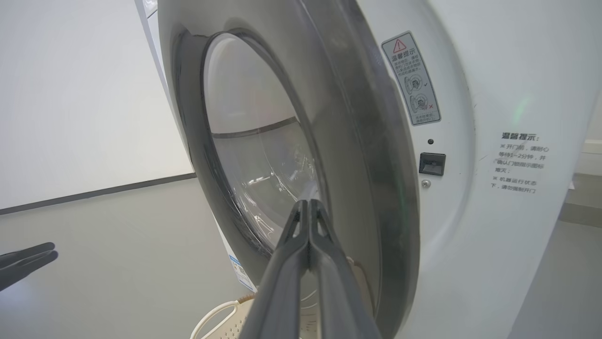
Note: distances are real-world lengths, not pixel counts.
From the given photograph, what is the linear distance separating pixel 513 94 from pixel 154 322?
828mm

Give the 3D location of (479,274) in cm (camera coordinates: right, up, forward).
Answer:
(16.4, -9.4, 20.7)

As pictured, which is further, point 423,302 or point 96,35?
point 96,35

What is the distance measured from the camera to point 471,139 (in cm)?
17.7

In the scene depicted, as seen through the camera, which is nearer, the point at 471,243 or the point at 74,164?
the point at 471,243

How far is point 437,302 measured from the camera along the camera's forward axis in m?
0.248

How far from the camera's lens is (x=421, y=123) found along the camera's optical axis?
0.671 ft

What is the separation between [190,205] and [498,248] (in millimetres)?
1231

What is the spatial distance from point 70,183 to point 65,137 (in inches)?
10.33

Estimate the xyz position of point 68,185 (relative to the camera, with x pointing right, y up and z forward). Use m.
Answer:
(-1.309, -0.074, 1.253)

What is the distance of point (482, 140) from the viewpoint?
16.8 cm

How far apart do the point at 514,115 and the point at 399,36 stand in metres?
0.104

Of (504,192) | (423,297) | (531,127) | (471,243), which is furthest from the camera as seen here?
(423,297)

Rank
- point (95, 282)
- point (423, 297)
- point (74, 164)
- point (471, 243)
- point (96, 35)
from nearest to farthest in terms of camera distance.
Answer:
point (471, 243) < point (423, 297) < point (95, 282) < point (96, 35) < point (74, 164)

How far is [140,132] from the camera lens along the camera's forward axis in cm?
131.4

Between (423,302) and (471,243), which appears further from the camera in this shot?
(423,302)

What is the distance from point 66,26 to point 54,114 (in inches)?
17.11

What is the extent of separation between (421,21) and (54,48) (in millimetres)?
1592

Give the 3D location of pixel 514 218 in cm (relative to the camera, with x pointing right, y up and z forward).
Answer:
(16.5, -3.6, 17.3)

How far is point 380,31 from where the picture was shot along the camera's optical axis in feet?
0.642

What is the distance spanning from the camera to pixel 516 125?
0.152 metres

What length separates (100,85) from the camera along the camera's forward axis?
115.0cm

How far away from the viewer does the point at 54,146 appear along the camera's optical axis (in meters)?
1.172
